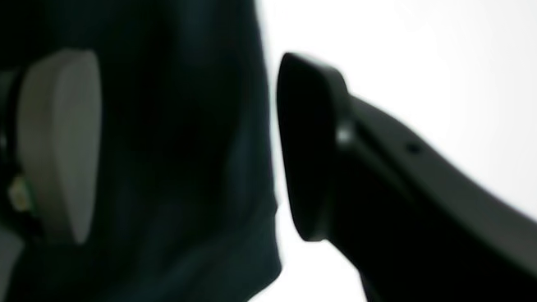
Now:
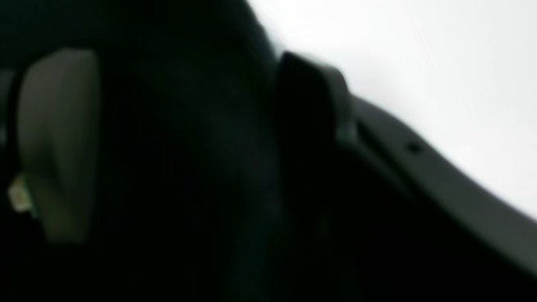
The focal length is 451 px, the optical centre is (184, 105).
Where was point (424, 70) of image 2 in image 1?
out of view
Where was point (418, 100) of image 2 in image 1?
out of view
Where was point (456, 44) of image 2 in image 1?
out of view
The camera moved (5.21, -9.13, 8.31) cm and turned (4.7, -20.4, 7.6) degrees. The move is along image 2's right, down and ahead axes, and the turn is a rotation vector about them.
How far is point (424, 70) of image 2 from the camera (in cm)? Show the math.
Match in image 1: out of view, so can't triangulate
Depth: about 11.7 cm
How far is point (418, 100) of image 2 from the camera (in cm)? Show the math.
Match in image 1: out of view, so can't triangulate
Depth: about 11.6 cm
